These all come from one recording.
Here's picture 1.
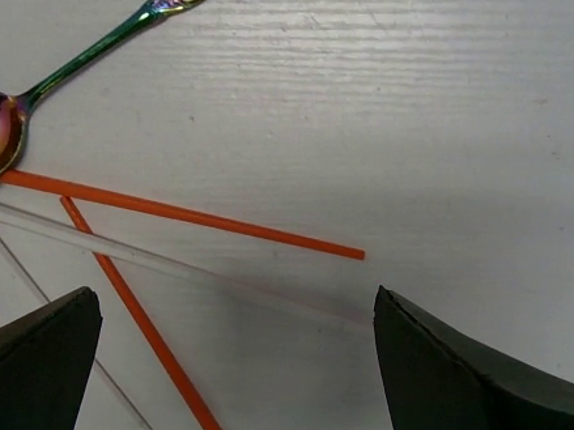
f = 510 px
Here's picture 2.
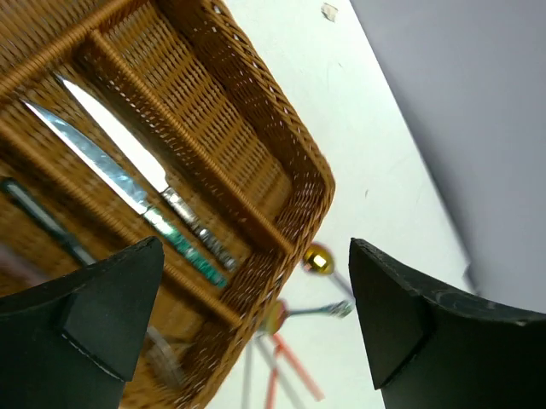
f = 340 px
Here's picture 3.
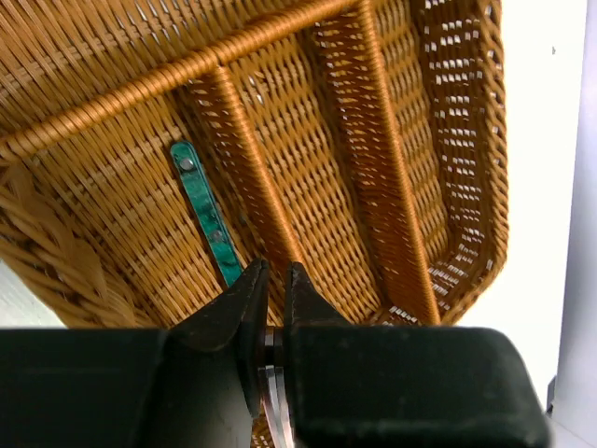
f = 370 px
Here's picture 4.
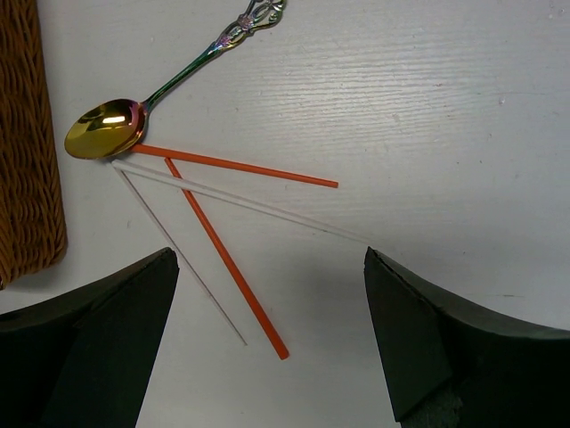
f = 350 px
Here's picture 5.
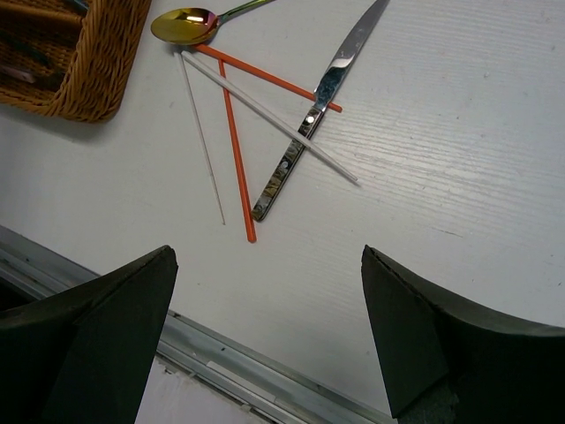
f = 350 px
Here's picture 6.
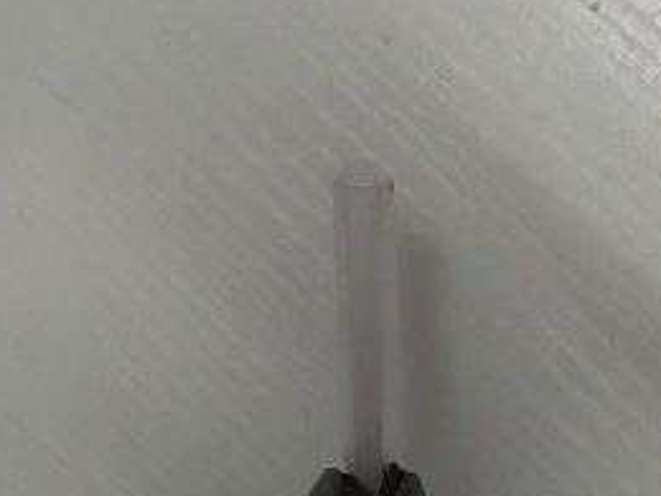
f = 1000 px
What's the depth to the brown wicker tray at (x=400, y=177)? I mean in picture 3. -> It's roughly 9.1 in from the lens.
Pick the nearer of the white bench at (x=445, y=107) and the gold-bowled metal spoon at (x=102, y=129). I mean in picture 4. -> the white bench
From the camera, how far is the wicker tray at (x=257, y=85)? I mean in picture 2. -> That's 12.6 in.
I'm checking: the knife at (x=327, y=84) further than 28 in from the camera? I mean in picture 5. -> no
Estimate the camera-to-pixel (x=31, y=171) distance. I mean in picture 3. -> That's 6.6 in.
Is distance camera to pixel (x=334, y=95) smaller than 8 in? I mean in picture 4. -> no
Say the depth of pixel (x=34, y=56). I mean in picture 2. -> Maybe 7.8 in.
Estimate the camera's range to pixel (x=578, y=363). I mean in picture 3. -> Estimated at 29.2 in.
